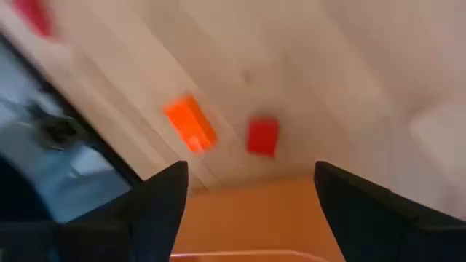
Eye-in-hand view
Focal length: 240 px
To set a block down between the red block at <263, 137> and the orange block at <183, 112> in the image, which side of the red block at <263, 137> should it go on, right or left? Left
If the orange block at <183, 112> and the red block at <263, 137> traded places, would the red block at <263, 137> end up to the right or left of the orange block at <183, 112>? Left
